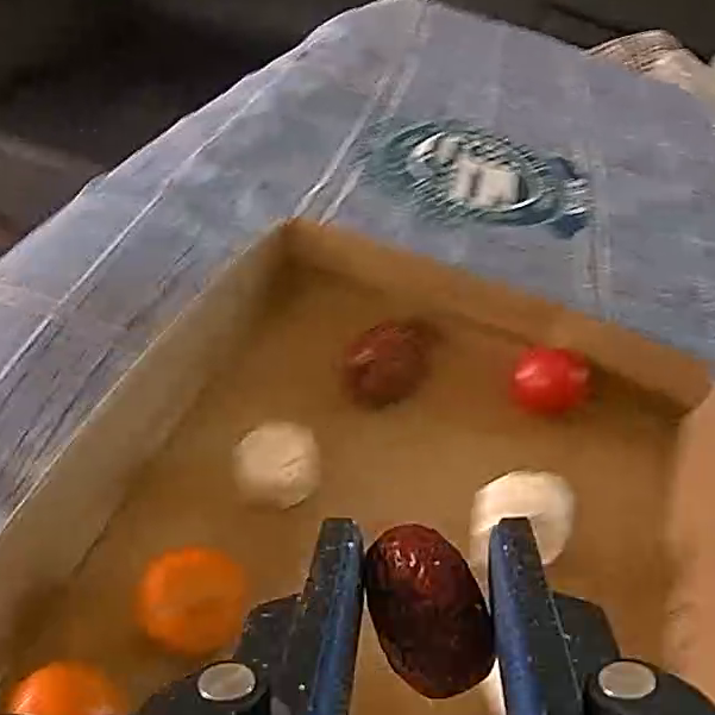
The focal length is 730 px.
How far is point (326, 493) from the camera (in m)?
0.254
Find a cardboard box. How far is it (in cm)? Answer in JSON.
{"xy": [698, 502], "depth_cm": 26.9}
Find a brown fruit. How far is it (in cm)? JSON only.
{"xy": [387, 363], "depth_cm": 28.5}
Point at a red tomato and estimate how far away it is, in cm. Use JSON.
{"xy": [547, 380], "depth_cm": 29.8}
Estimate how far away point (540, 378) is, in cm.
29.8
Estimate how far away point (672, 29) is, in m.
1.235
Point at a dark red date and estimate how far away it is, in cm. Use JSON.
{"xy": [428, 627], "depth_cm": 10.7}
